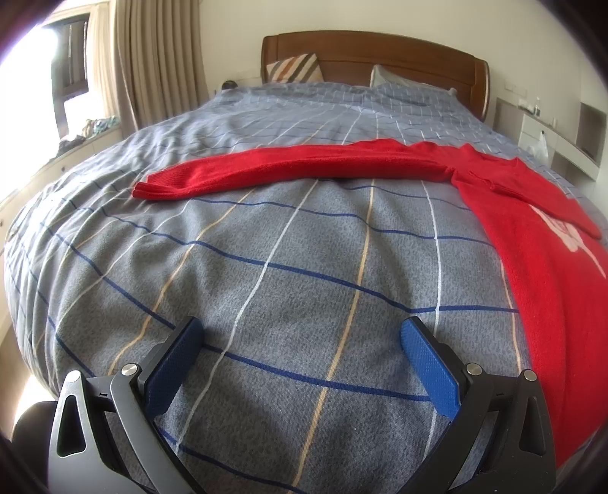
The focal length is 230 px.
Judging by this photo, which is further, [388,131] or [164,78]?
[164,78]

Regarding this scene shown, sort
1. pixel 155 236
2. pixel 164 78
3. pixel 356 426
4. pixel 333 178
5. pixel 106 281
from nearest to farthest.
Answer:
pixel 356 426
pixel 106 281
pixel 155 236
pixel 333 178
pixel 164 78

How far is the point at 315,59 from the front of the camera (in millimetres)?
1312

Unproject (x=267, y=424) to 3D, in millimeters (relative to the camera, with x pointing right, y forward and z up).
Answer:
(-12, 68, -63)

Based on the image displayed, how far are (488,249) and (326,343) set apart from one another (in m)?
0.127

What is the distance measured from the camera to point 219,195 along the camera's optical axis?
18.2 cm

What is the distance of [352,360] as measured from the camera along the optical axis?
8.2cm

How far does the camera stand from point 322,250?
126 mm

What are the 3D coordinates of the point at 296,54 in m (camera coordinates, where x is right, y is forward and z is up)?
(-0.035, 1.333, 1.521)

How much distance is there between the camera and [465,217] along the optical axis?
149 mm

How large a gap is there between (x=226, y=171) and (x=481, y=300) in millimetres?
231

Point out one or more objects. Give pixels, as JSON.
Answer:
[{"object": "red sweater", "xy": [551, 274]}]

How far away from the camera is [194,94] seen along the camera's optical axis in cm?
171.7

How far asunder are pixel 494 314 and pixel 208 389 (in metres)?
0.136

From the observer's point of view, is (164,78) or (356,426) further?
(164,78)

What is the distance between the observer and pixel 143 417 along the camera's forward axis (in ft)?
0.129

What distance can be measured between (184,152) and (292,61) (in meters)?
1.640

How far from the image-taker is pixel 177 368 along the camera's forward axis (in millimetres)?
70
